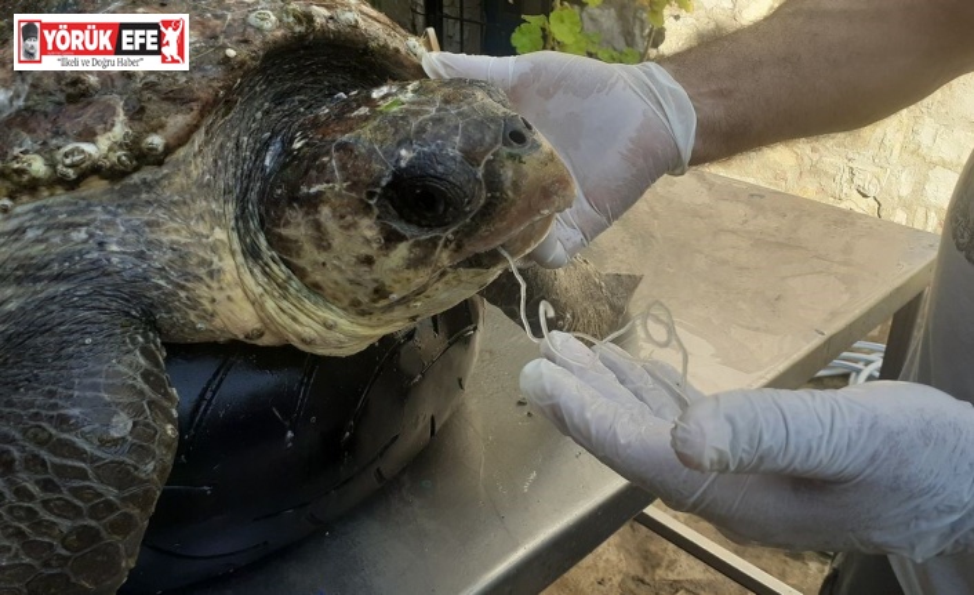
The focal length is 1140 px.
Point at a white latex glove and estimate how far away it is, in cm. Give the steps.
Position in the image: (591, 129)
Opposite edges: (425, 54), (657, 178)
Apparent size = √((657 - 425)² + (178 - 54)²) = 263 px
Real size ≈ 14.4 cm
Depth = focal length · real size / apparent size = 1140 · 14.4 / 263 = 62.4 cm
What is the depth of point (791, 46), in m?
0.690
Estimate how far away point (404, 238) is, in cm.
46.8
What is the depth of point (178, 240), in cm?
48.7
